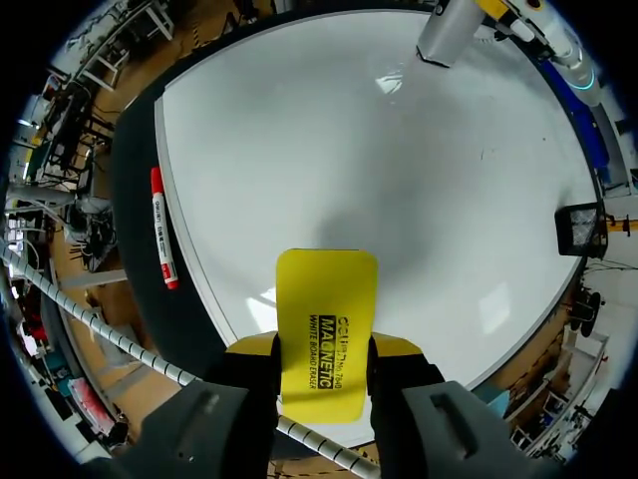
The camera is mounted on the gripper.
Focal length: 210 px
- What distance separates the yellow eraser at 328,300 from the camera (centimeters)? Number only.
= 9.4
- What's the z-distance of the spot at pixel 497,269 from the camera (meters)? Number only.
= 0.177
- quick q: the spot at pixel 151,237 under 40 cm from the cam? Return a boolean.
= true
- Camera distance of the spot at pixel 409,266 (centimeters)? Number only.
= 17.9
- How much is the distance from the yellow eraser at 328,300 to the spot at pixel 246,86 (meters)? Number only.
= 0.247
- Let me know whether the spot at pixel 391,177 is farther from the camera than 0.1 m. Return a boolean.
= true
